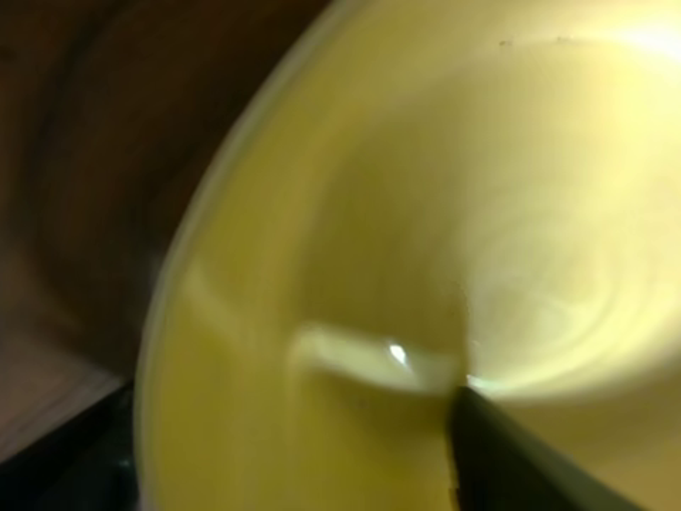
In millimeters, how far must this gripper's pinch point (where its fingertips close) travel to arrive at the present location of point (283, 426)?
3

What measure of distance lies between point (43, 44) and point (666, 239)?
113 millimetres

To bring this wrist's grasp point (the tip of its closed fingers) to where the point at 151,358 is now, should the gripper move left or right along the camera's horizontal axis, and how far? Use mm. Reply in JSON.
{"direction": "left", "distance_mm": 28}

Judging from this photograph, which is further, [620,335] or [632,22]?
[620,335]

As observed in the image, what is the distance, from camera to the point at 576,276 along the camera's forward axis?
0.090 meters

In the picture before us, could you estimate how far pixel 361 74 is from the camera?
7.4cm

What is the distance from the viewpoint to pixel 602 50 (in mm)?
75

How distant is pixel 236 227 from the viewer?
0.081 m

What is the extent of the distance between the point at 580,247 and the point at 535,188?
0.050 feet

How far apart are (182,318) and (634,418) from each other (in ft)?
0.318

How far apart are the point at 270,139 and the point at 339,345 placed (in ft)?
0.137

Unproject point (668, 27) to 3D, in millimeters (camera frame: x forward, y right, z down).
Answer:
(75, 50, -35)

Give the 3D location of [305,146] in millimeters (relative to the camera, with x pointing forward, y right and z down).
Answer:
(77, -6, -18)

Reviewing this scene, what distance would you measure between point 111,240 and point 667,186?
0.100 metres

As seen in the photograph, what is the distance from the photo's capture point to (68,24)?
0.068m

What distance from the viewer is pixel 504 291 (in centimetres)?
9.0

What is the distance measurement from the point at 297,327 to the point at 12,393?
65 millimetres

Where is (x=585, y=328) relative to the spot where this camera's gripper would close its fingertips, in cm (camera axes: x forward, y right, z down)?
(0.0, 5.7, -2.0)

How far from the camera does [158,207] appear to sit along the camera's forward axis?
0.263 ft

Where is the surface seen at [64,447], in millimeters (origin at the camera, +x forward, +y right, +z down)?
(61, -39, 27)

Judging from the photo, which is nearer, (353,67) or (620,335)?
(353,67)

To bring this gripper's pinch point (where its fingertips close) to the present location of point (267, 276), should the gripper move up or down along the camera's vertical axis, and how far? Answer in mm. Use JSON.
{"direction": "up", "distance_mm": 31}

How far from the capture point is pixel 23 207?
0.256 ft

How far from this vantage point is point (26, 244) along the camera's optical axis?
0.081 m
